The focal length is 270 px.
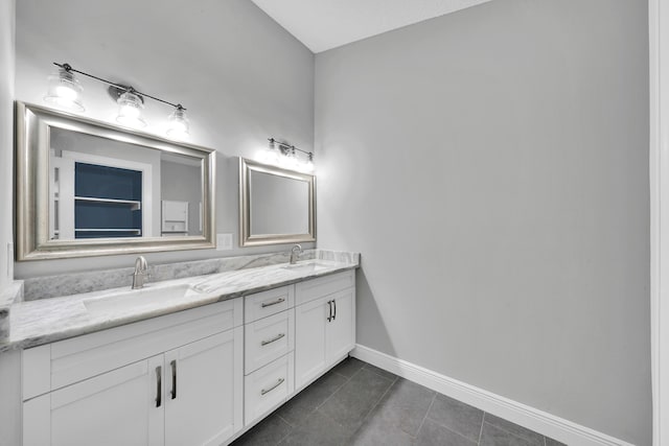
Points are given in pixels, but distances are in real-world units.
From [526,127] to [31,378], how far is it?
8.11 feet

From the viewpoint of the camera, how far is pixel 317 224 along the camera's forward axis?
256 centimetres

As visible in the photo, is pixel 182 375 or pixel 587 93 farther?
pixel 587 93

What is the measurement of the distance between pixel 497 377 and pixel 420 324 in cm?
55

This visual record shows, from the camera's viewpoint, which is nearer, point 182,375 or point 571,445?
point 182,375

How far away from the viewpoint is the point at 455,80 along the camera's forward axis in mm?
1862

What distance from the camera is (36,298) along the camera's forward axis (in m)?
1.14

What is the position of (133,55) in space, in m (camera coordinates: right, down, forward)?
(-1.09, -0.91, 1.44)

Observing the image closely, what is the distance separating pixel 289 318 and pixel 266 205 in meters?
0.93

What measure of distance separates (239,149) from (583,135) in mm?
2127

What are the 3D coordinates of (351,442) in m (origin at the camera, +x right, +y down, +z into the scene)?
(0.09, 1.20, 1.46)

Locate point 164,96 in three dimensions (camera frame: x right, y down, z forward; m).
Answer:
(-1.00, -0.74, 1.56)

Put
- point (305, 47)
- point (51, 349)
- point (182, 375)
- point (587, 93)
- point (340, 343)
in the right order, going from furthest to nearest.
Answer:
point (305, 47)
point (340, 343)
point (587, 93)
point (182, 375)
point (51, 349)

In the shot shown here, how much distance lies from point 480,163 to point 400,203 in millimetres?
599

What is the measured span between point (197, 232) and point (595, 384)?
2451 millimetres

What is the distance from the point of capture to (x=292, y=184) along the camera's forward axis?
239cm

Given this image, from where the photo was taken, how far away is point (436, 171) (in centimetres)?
193

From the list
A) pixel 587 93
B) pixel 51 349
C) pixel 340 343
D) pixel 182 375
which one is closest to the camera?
pixel 51 349

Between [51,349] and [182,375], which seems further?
[182,375]

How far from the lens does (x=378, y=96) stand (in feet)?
7.22

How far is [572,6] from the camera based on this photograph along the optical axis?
1.49m

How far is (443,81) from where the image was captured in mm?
1906

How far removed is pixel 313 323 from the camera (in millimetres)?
1830
